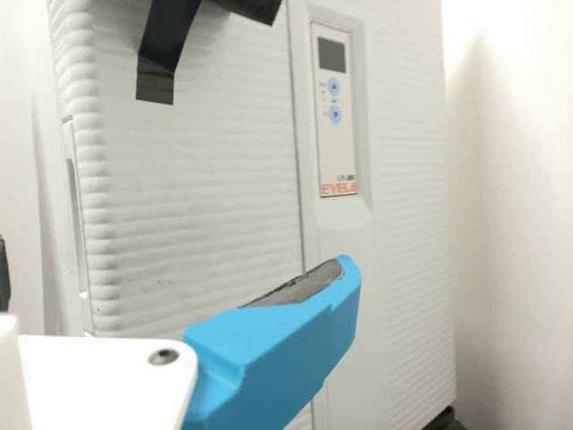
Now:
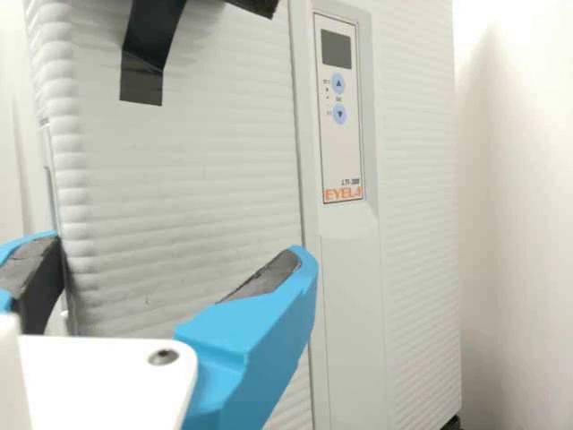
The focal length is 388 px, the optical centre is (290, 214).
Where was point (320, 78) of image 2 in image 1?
[317, 81]
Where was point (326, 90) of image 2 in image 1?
[322, 92]
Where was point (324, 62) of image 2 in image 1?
[321, 66]
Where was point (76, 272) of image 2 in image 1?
[95, 253]
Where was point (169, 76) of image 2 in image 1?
[180, 78]
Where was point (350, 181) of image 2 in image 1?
[345, 177]
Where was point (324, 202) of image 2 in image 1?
[321, 195]
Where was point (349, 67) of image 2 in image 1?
[344, 72]
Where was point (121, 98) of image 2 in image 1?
[137, 98]
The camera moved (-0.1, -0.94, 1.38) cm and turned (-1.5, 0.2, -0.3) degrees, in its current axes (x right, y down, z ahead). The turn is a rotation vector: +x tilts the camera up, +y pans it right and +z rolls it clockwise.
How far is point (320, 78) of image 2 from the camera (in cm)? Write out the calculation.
Same point in image 1: (317, 81)
Lens distortion: small
With the camera's turn undone = (317, 81) rotated by (1.5, -0.2, 0.3) degrees = (317, 70)
Disparity in y = 70 - 78 = -8 px, too small to triangulate
Depth ≈ 19.0 cm
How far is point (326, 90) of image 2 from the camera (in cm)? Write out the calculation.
Same point in image 1: (322, 92)
Lens distortion: small
With the camera's turn undone = (322, 92) rotated by (1.5, -0.2, 0.3) degrees = (322, 81)
Disparity in y = 81 - 90 = -9 px, too small to triangulate
Depth ≈ 19.2 cm
